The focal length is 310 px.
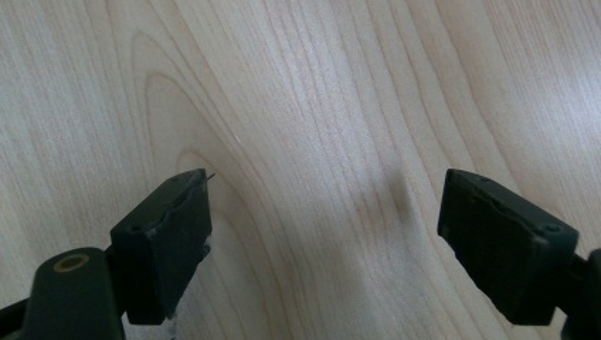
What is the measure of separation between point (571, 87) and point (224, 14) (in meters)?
0.14

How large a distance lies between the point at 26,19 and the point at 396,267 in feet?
0.52

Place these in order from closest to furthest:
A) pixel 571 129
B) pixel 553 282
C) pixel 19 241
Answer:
pixel 553 282, pixel 19 241, pixel 571 129

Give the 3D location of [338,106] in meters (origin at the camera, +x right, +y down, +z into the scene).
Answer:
(0.014, -0.024, 0.117)

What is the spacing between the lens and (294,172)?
11.5 cm

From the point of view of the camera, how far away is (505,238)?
0.07 m

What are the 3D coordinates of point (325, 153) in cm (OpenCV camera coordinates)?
(0.9, -0.6, 11.6)

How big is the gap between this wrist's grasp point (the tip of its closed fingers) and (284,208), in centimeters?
1.7

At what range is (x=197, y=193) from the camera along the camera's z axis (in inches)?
3.22

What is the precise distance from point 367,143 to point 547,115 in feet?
0.26

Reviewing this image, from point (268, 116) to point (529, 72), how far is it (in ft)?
0.36

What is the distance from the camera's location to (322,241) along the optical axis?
0.379ft

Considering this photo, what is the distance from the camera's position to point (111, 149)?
0.11 m

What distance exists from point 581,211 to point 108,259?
0.561 feet

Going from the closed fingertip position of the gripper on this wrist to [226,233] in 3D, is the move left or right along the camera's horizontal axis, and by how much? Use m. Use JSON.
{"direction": "left", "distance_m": 0.036}

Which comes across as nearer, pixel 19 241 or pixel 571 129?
pixel 19 241

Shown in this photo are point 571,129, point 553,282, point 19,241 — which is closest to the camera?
point 553,282

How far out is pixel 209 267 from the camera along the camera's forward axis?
0.364 ft

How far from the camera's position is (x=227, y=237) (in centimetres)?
11.2

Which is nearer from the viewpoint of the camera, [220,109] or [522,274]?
[522,274]

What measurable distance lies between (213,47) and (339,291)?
10.2 centimetres

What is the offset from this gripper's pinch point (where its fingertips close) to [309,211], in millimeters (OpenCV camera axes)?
(-5, 9, 3)

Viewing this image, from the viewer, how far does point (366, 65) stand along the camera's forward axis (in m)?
0.12

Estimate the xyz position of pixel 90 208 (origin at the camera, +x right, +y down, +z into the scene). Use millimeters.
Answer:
(-73, 14, 107)

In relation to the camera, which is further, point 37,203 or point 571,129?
point 571,129

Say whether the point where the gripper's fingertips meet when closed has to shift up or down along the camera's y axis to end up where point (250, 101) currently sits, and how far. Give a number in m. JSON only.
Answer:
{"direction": "up", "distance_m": 0.032}

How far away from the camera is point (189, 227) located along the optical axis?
0.08 meters
